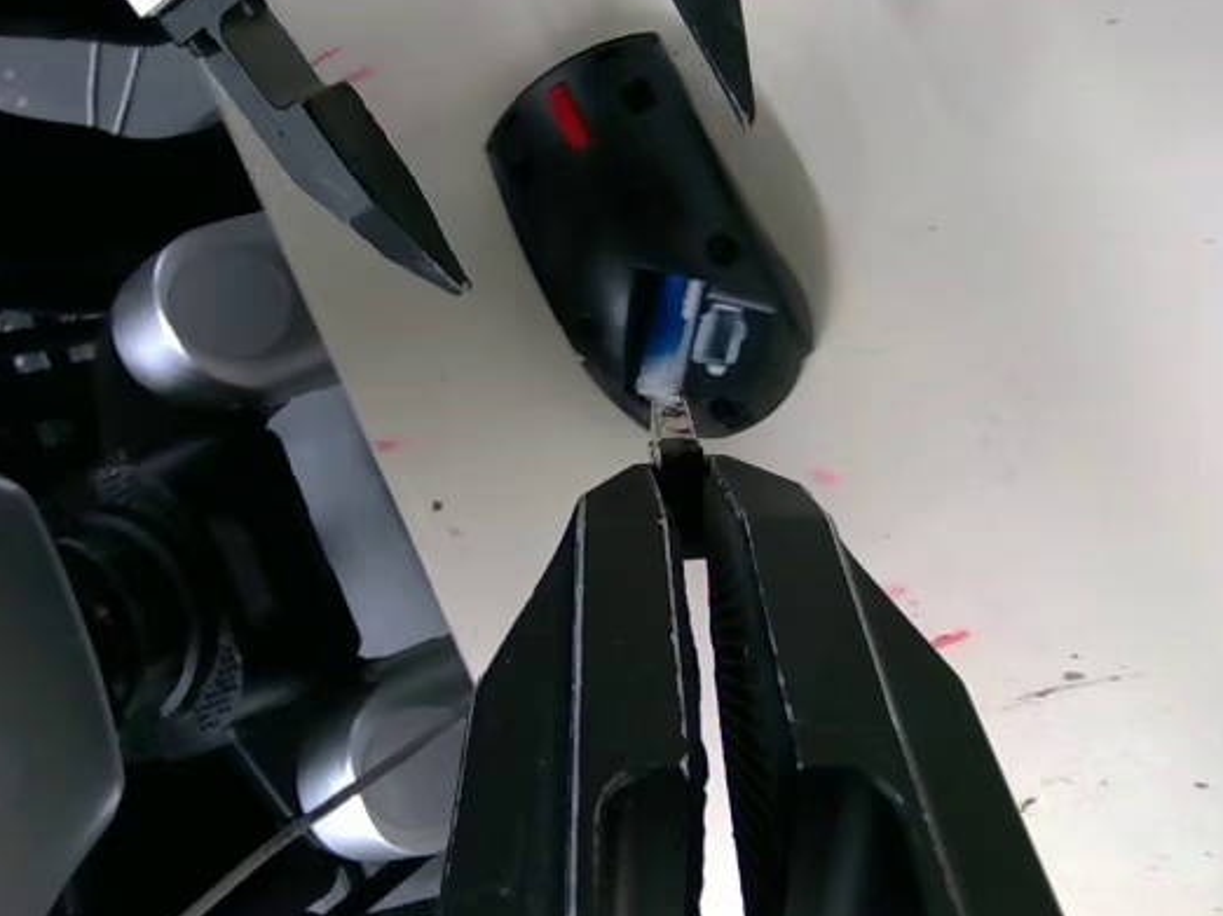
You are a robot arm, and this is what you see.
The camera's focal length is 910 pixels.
**Before I go further, how long is the smooth black curved mouse cover?
[A] 60 millimeters [B] 103 millimeters**
[B]

**Is the smooth black curved mouse cover's width under 100 millimeters?
[A] No [B] Yes**
[B]

**From the camera, how far is the smooth black curved mouse cover?
[A] 140 millimeters [B] 352 millimeters [C] 222 millimeters**
[C]

